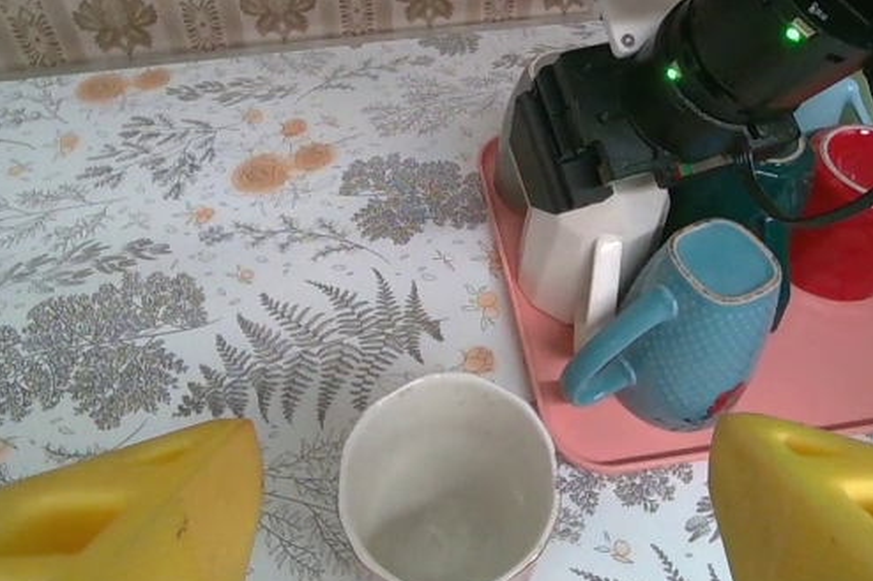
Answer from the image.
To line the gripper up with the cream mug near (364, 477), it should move four centimetres left and fourteen centimetres down.
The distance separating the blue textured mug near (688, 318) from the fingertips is twenty-six centimetres.
